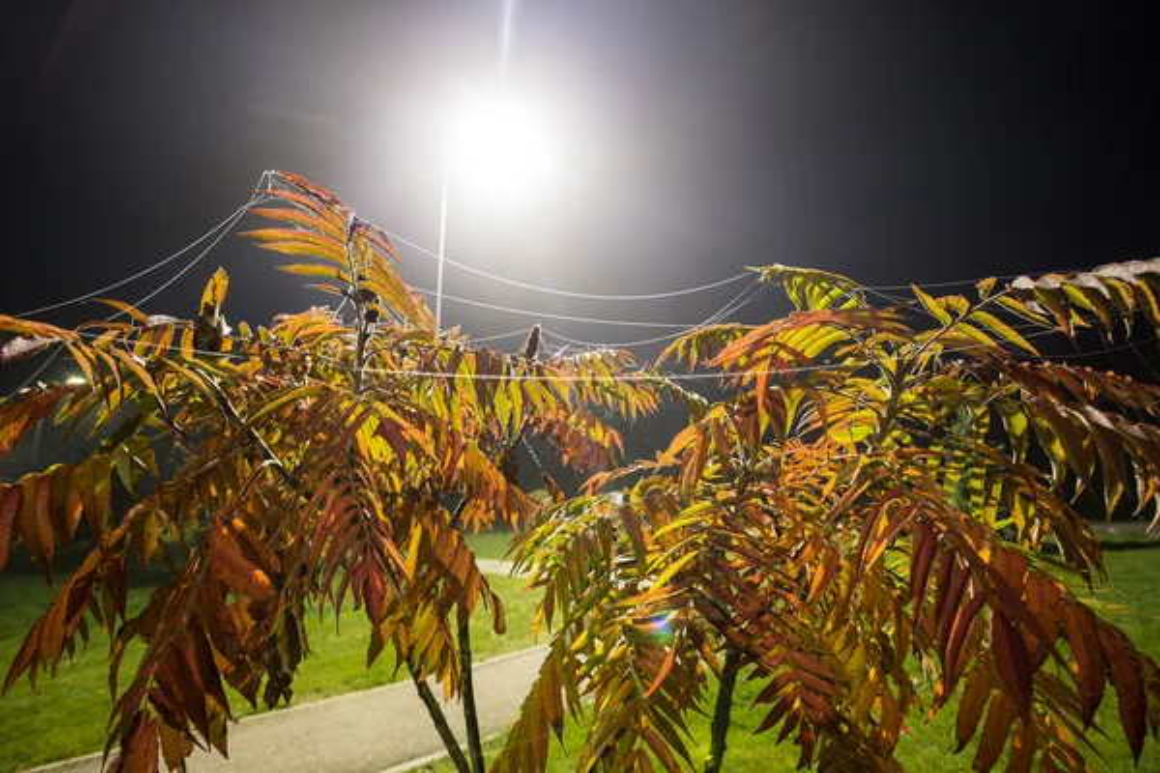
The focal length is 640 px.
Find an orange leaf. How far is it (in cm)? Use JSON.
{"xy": [1126, 685], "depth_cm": 46.3}
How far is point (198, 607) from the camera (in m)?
0.500
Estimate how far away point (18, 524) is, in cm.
52.8
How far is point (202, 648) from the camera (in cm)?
49.4
